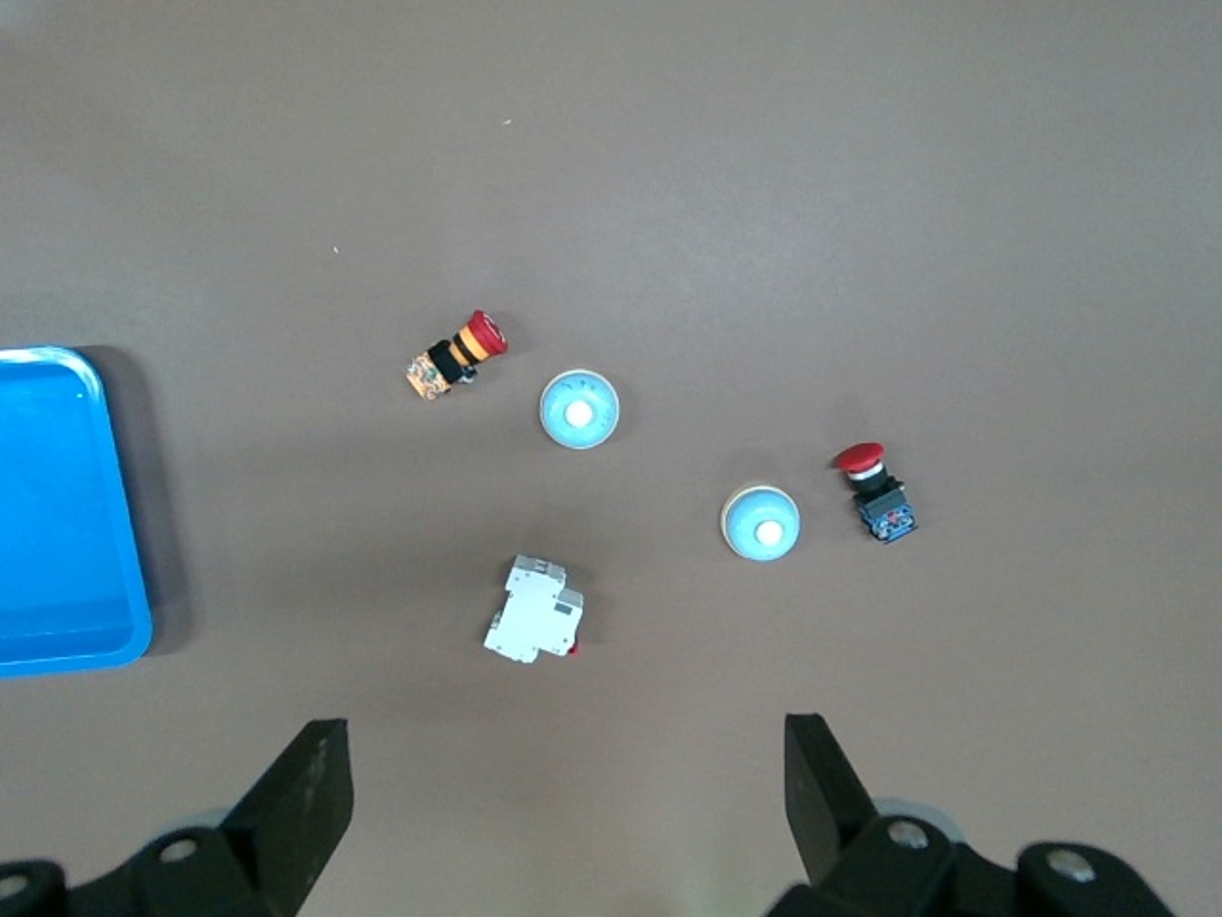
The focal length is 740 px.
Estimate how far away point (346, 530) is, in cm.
61.7
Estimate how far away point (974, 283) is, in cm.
59.0
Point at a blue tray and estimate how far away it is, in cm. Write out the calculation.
Location: (73, 602)
Edges: (76, 354), (76, 669)
Apparent span = 669 - 354 = 315 px
True span ≈ 25.7 cm
Depth = focal length · true span / apparent span = 740 · 25.7 / 315 = 60.4 cm
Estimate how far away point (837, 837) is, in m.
0.114
